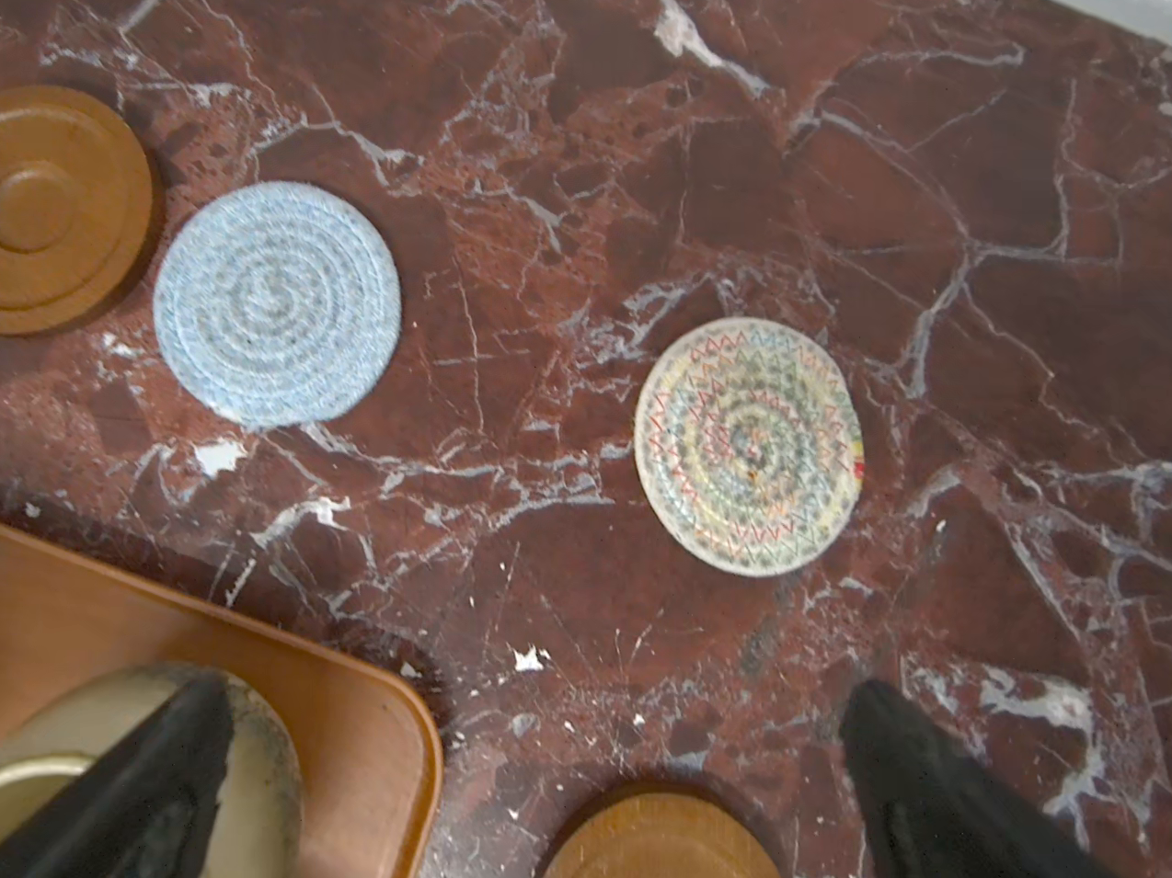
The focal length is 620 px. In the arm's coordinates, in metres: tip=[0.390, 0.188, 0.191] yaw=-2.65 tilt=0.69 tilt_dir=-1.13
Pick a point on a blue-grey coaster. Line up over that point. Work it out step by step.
Blue-grey coaster: pixel (278, 308)
Going straight down, the gripper lands at: (503, 576)
Offset right in the picture ≈ -0.100 m
Offset up in the picture ≈ 0.109 m
Picture right, in the arm's axes = (cos(yaw), sin(yaw)) = (cos(-2.65), sin(-2.65)) = (-0.882, -0.472)
Picture up, in the arm's axes = (-sin(yaw), cos(yaw)) = (0.472, -0.882)
Move = offset right · picture right + offset up · picture up = -0.100 · (-0.882, -0.472) + 0.109 · (0.472, -0.882) = (0.140, -0.049) m
New position = tip + move = (0.390, 0.188) + (0.140, -0.049) = (0.530, 0.139) m
Distance to move = √(0.140² + (-0.049)²) = 0.148 m
Lined up before the move (within 0.02 m)? 0.148 ≥ 0.02, so no
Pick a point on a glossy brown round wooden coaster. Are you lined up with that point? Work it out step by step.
Glossy brown round wooden coaster: pixel (27, 200)
Going straight down, the gripper lands at: (503, 576)
Offset right in the picture ≈ -0.215 m
Offset up in the picture ≈ 0.155 m
Picture right, in the arm's axes = (cos(yaw), sin(yaw)) = (cos(-2.65), sin(-2.65)) = (-0.882, -0.472)
Picture up, in the arm's axes = (-sin(yaw), cos(yaw)) = (0.472, -0.882)
Move = offset right · picture right + offset up · picture up = -0.215 · (-0.882, -0.472) + 0.155 · (0.472, -0.882) = (0.263, -0.035) m
New position = tip + move = (0.390, 0.188) + (0.263, -0.035) = (0.653, 0.153) m
Distance to move = √(0.263² + (-0.035)²) = 0.265 m
Lined up (within 0.02 m)? 0.265 ≥ 0.02, so no
